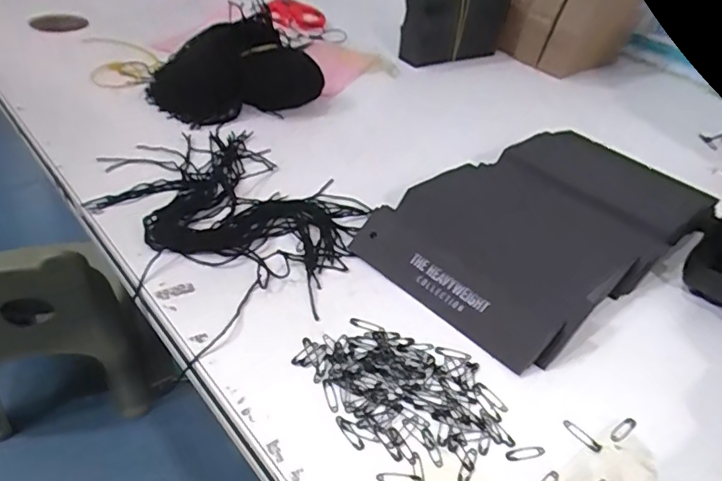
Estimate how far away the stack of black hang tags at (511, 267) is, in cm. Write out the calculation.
Edge pixels: (351, 249), (715, 200)
True span ≈ 24.7 cm
Span in the image = √((715 - 351)² + (249 - 200)²) = 367 px
Focal length ≈ 530 px
Distance = focal length · true span / span in the image = 530 · 24.7 / 367 = 35.7 cm
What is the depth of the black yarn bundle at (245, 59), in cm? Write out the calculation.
Edge pixels: (154, 105), (302, 49)
True span ≈ 13.4 cm
Span in the image = √((302 - 154)² + (105 - 49)²) = 158 px
Distance = focal length · true span / span in the image = 530 · 13.4 / 158 = 44.9 cm
